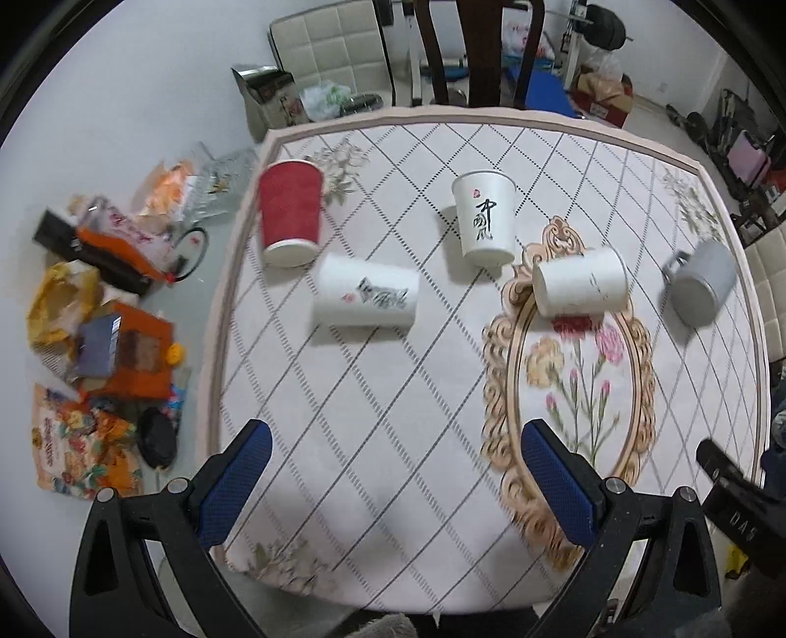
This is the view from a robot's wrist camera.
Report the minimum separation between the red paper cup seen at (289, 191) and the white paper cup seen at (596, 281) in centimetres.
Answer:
22
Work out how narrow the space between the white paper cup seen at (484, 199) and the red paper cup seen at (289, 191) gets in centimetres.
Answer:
15
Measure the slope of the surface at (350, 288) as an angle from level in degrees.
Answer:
20
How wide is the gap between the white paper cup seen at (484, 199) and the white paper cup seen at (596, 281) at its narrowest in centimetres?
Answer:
2
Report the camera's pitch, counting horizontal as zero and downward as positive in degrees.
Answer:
71
